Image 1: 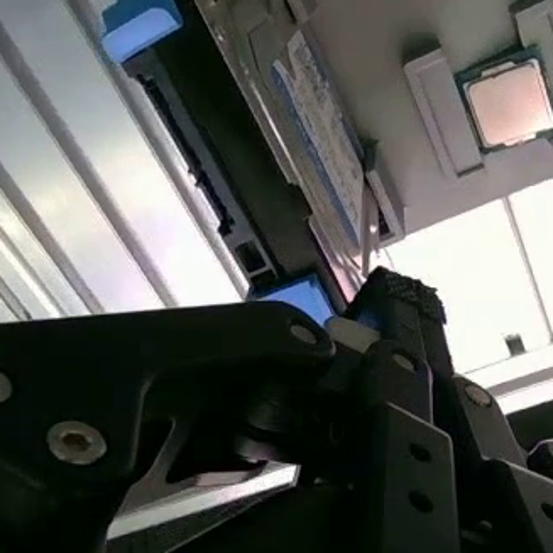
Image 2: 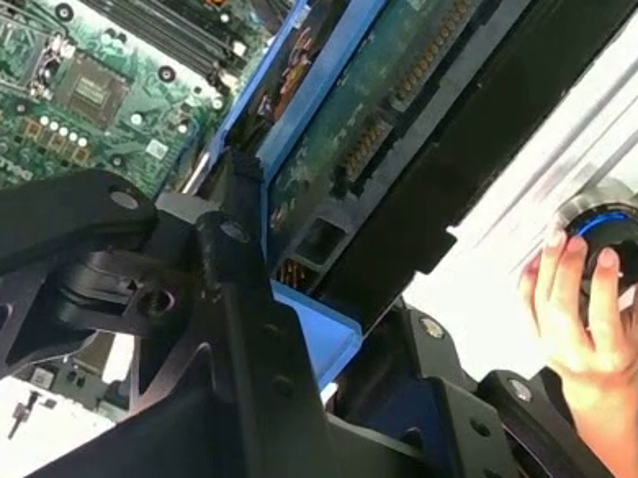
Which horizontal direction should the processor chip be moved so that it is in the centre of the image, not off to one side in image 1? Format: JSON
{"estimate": "left"}
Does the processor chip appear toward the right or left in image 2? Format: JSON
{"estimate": "left"}
